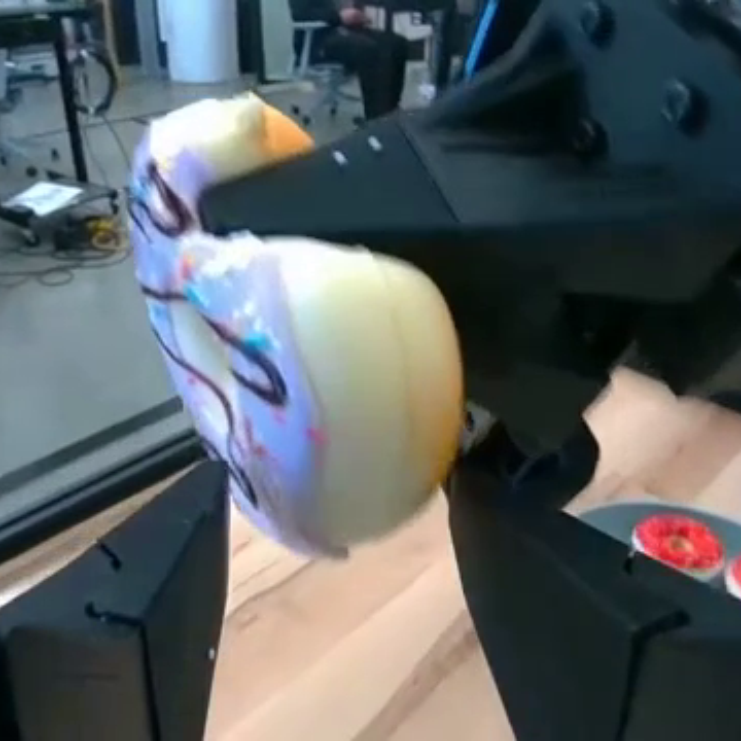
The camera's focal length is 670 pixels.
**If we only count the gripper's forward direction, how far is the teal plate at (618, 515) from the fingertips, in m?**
approximately 0.280m

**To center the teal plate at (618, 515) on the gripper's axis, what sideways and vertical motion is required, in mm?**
right by 205mm, down by 178mm

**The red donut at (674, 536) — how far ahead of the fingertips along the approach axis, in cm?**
approximately 25.7cm

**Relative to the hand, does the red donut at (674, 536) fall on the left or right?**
right

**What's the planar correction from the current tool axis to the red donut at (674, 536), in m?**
right by 0.229m, down by 0.178m

